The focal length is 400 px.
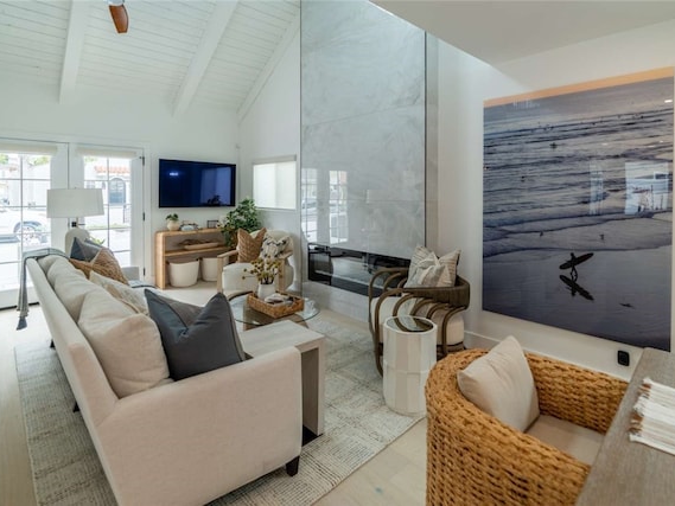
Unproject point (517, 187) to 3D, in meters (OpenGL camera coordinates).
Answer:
(1.39, 0.50, -3.13)

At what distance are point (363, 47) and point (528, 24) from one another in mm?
1994

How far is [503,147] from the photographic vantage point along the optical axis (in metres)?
3.20

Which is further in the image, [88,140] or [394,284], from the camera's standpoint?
[88,140]

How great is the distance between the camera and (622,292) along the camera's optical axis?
2717 millimetres

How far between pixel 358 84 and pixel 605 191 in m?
2.50

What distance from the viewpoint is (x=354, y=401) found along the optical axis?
8.76 feet

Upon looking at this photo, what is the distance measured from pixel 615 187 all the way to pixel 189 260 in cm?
541

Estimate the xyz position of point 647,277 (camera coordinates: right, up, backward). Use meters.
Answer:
(1.98, -0.16, -2.61)

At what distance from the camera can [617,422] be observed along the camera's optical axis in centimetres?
111

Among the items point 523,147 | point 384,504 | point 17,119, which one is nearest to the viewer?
point 384,504

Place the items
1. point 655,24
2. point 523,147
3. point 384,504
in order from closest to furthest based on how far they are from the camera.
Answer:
point 384,504 → point 655,24 → point 523,147

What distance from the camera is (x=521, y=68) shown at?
3076 mm

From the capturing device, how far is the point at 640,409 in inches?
45.5

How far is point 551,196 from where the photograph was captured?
9.77 ft

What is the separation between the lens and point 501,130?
10.5 ft

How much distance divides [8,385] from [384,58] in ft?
13.5

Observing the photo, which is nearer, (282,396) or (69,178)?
(282,396)

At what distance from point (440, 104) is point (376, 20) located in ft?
3.77

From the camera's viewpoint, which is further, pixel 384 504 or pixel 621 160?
pixel 621 160

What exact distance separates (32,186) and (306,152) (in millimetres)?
3330

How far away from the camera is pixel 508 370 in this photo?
1457 millimetres

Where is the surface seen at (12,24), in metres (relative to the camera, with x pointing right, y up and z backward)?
(-3.26, 2.30, -4.01)
